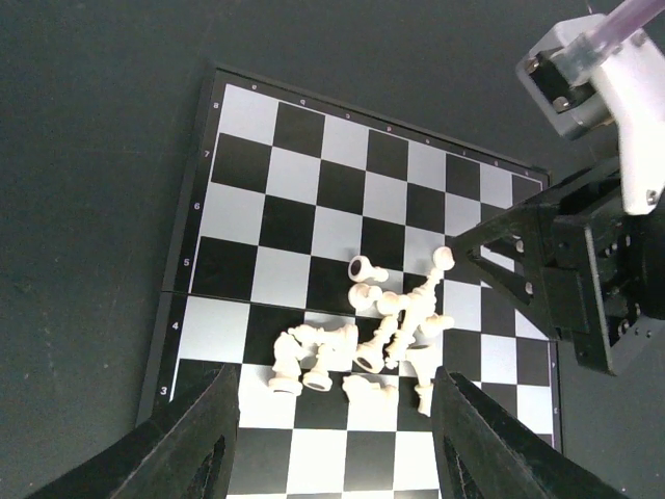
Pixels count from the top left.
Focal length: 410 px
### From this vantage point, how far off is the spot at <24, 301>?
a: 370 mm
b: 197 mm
b

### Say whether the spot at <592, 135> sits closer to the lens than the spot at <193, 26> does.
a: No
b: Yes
a

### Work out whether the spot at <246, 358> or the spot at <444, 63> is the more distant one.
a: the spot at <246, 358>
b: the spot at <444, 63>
b

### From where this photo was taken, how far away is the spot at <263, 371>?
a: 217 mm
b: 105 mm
a

